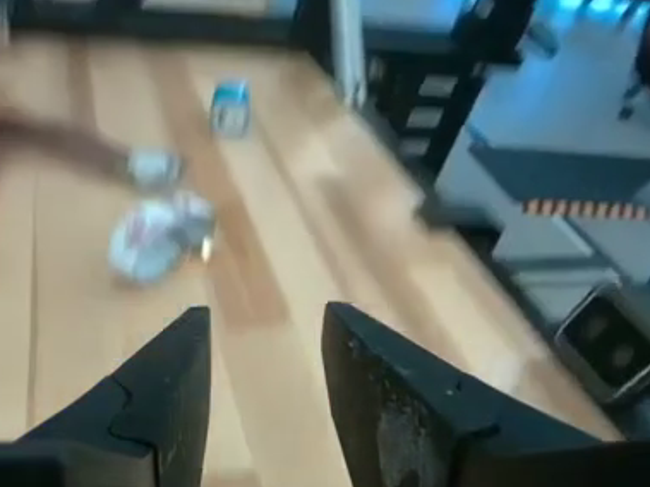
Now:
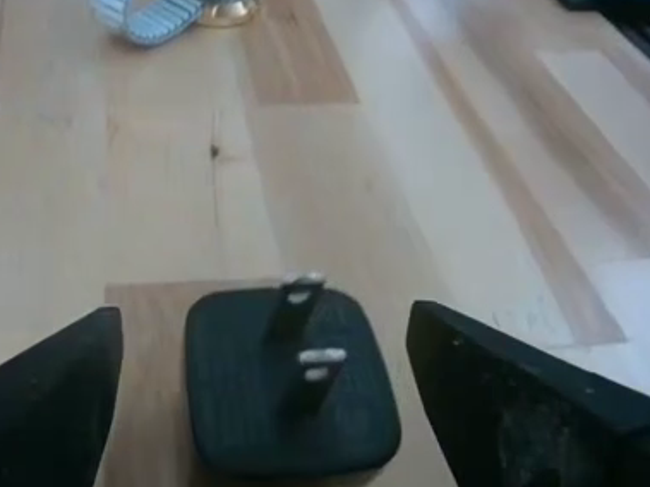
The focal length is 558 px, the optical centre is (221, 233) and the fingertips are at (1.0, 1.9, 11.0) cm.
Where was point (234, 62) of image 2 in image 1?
[207, 296]
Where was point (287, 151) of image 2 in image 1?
[250, 371]
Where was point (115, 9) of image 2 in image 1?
[126, 264]
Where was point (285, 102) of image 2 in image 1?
[245, 328]
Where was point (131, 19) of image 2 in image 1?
[136, 268]
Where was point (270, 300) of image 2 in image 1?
out of view
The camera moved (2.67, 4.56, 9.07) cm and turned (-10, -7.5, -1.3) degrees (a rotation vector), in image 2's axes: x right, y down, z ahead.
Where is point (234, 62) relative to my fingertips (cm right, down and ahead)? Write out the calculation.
Same point in image 1: (207, 296)
Lens distortion: small
Corrected for the turn = (207, 296) rotated by (10, 7.5, 1.3) degrees = (280, 199)
Disparity in y = 199 - 62 = 137 px
Pixels from centre = 199 - 233 = -34 px
Depth = (focal length * move down - pixels from centre * move ahead) / disparity = (558 * 4.56 - (-34) * 9.07) / 137 = (2544.48 - (-308.38)) / 137 = 2852.86 / 137 = 20.8 cm
Right of the camera = (x - centre x) * depth / focal length = (234 - 221) * 20.8 / 558 = 0.5 cm
Down from the camera = (y - centre y) * depth / focal length = (62 - 233) * 20.8 / 558 = -6.4 cm
From the fingertips = (right, down, depth) - fingertips = (0.5, -6.4, 20.8) - (1.0, 1.9, 11.0) = (-0.5, -8.3, 9.8) cm
Between the fingers? no
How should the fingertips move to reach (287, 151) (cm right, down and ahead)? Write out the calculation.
Same point in image 1: (250, 371)
Lens distortion: small
Corrected for the turn = (250, 371) rotated by (10, 7.5, 1.3) degrees = (320, 274)
Disparity in y = 274 - 151 = 123 px
Pixels from centre = 274 - 233 = 41 px
Depth = (focal length * move down - pixels from centre * move ahead) / disparity = (558 * 4.56 - 41 * 9.07) / 123 = (2544.48 - 371.87) / 123 = 2172.61 / 123 = 17.7 cm
Right of the camera = (x - centre x) * depth / focal length = (287 - 221) * 17.7 / 558 = 2.1 cm
Down from the camera = (y - centre y) * depth / focal length = (151 - 233) * 17.7 / 558 = -2.6 cm
From the fingertips = (right, down, depth) - fingertips = (2.1, -2.6, 17.7) - (1.0, 1.9, 11.0) = (1.1, -4.5, 6.7) cm
Between the fingers? no
